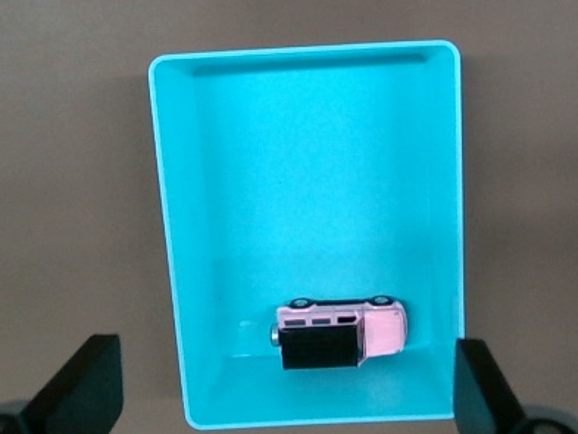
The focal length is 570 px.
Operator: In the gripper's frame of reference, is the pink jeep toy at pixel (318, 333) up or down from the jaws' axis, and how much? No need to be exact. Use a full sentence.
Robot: The up/down offset of the pink jeep toy at pixel (318, 333) from the tool axis, in the end effector's frame, is 15 centimetres down.
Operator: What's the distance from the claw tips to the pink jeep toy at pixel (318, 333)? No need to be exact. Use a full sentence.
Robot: Measured at the fingertips, my distance to the pink jeep toy at pixel (318, 333) is 37 centimetres.
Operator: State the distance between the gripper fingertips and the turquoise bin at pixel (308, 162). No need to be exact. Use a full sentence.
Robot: Distance from the claw tips to the turquoise bin at pixel (308, 162) is estimated at 38 centimetres.
